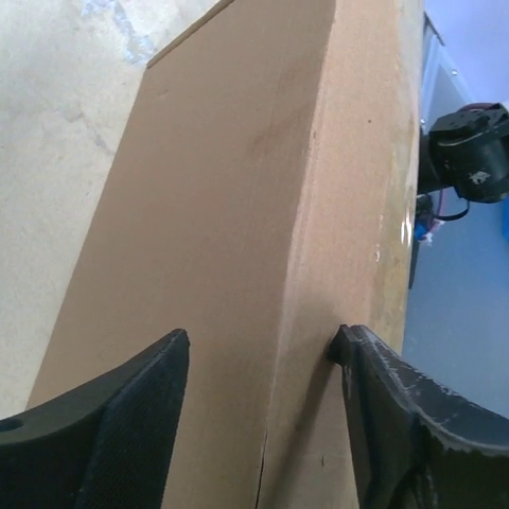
In the left-right direction, the box at x=248, y=241 is displaced from the claw by 0.9 cm left.
